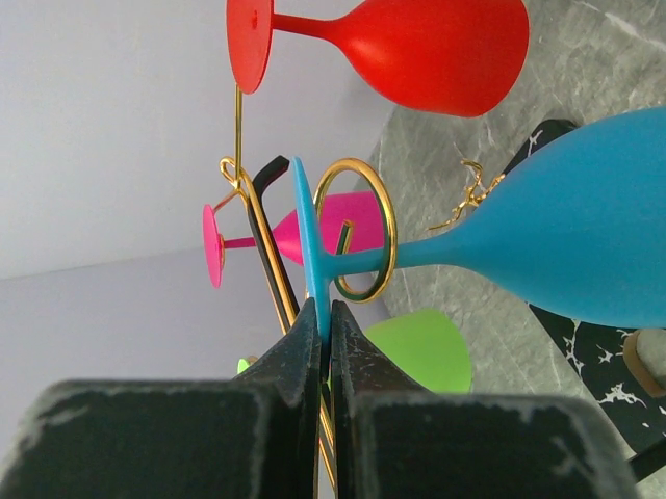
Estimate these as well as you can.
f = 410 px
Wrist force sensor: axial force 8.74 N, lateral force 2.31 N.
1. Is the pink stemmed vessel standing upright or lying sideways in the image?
The pink stemmed vessel appears sideways in the image.
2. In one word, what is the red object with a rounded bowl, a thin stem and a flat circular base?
Goblet
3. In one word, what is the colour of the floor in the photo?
Grey
4. For this image, determine the depth of the spot at pixel column 47, row 449. Report lengths in mm. Roughly is fine. Leave out the unit.
31
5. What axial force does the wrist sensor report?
8.74 N
6. how far away is the spot at column 593, row 229 from the camera in this shot
Report lengths in mm. Roughly is fine. Leave out the unit.
120
7. Any idea how far the spot at column 593, row 229 is from the spot at pixel column 46, row 129? Report lengths in mm. Roughly is fine. Leave out the unit.
481
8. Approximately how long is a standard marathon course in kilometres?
A standard marathon course is approximately 42.2 kilometres long.
